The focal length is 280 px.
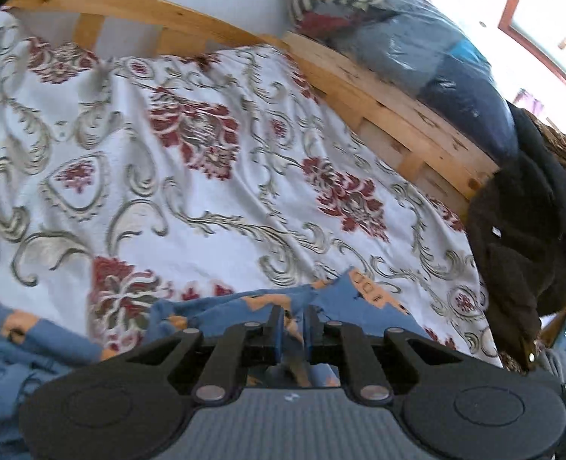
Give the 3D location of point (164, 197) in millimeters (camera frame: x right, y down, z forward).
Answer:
(-118, -33, 260)

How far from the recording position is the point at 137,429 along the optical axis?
0.134 feet

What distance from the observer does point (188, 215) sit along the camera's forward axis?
280 millimetres

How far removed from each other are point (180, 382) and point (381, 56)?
706 millimetres

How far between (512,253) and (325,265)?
40.6 centimetres

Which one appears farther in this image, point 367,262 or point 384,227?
point 384,227

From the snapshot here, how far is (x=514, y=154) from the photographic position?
478mm

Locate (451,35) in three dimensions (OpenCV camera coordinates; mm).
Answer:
(391, -470, 453)

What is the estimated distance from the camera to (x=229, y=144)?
1.213 feet

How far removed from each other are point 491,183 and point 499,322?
0.299 m

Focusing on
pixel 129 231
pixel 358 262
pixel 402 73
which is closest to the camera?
pixel 129 231

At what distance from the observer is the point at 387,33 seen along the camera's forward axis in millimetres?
503

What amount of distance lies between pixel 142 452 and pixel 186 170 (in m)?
0.309

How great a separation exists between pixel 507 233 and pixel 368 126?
1.403ft

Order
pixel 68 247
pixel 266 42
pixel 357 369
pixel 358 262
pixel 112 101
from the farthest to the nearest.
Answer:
1. pixel 266 42
2. pixel 358 262
3. pixel 112 101
4. pixel 68 247
5. pixel 357 369

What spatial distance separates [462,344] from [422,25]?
67.6cm

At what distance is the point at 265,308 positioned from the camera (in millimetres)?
219

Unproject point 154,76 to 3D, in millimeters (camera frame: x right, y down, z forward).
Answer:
(-218, -261, 386)

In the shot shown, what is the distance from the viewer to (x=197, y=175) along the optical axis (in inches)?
12.67

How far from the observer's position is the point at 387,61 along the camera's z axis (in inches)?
21.21

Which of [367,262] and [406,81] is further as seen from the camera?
[406,81]

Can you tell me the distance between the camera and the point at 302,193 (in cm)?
42.7

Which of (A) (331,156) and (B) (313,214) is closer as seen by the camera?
(B) (313,214)
